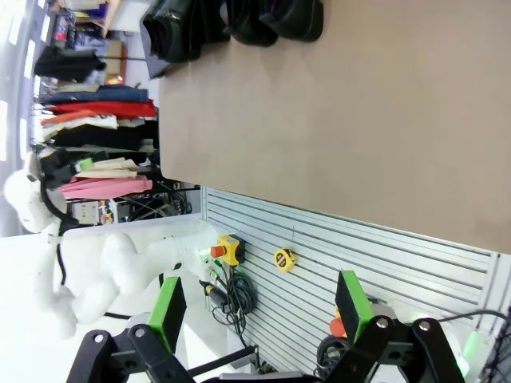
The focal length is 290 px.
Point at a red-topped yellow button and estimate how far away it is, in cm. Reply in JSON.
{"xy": [225, 250], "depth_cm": 90.6}
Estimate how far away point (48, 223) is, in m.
0.647
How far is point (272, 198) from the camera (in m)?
0.581
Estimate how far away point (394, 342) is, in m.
0.087
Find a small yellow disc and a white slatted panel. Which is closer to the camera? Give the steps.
Small yellow disc: pixel (283, 258), depth ≈ 75.2 cm
White slatted panel: pixel (335, 263), depth ≈ 63.6 cm
Compare the depths: 63.6 < 75.2
Answer: white slatted panel
